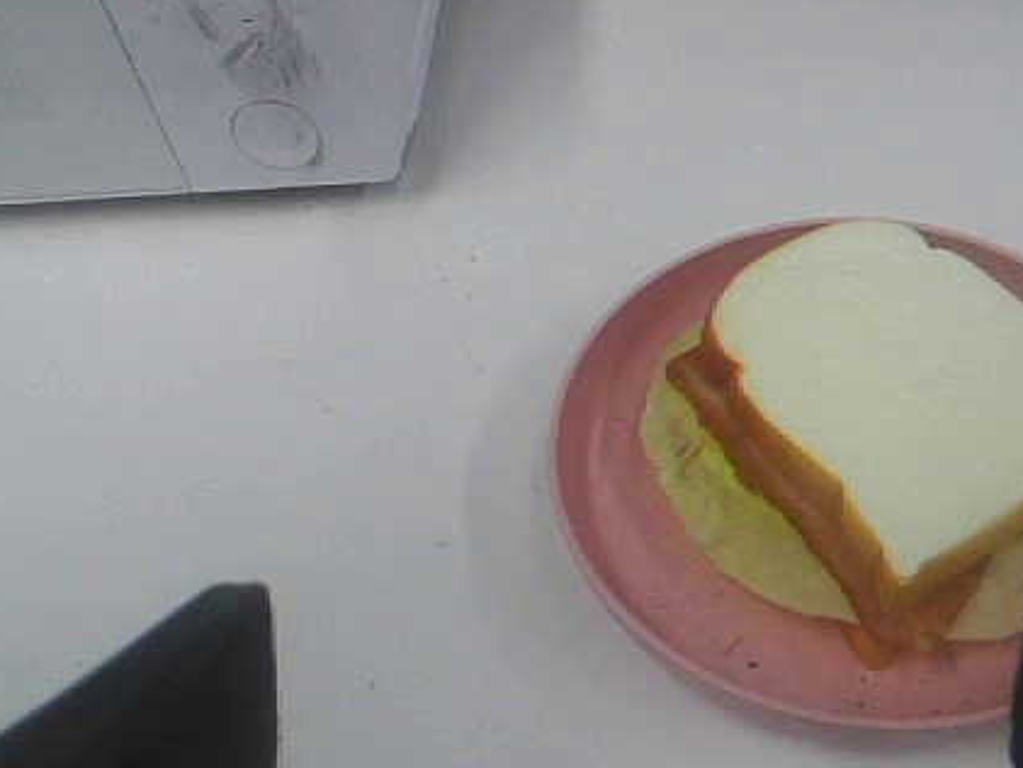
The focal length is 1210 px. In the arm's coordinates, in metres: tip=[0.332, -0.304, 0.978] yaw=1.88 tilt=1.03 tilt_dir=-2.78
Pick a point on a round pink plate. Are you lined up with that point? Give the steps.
Round pink plate: at (623, 509)
Going straight down, the gripper lands: below the image
Gap right in the image ≈ -0.022 m
Gap up in the image ≈ 0.171 m
Image right, in the arm's axes = (cos(yaw), sin(yaw)) = (cos(1.88), sin(1.88)) = (-0.304, 0.953)
Image up, in the arm's axes = (-sin(yaw), cos(yaw)) = (-0.953, -0.304)
Move = gap right * image right + gap up * image up = -0.022 * (-0.304, 0.953) + 0.171 * (-0.953, -0.304) = (-0.156, -0.073) m
New position = tip + move = (0.332, -0.304) + (-0.156, -0.073) = (0.176, -0.377) m
Length of the move = sqrt((-0.156)^2 + (-0.073)^2) = 0.172 m
Lined up (within 0.02 m)? 0.172 >= 0.02, so no
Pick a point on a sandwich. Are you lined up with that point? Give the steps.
Sandwich: at (914, 411)
Going straight down, the gripper lands: below the image
Gap right in the image ≈ 0.074 m
Gap up in the image ≈ 0.169 m
Image right, in the arm's axes = (cos(yaw), sin(yaw)) = (cos(1.88), sin(1.88)) = (-0.304, 0.953)
Image up, in the arm's axes = (-sin(yaw), cos(yaw)) = (-0.953, -0.304)
Move = gap right * image right + gap up * image up = 0.074 * (-0.304, 0.953) + 0.169 * (-0.953, -0.304) = (-0.184, 0.019) m
New position = tip + move = (0.332, -0.304) + (-0.184, 0.019) = (0.148, -0.285) m
Length of the move = sqrt((-0.184)^2 + 0.019^2) = 0.185 m
Lined up (within 0.02 m)? 0.185 >= 0.02, so no
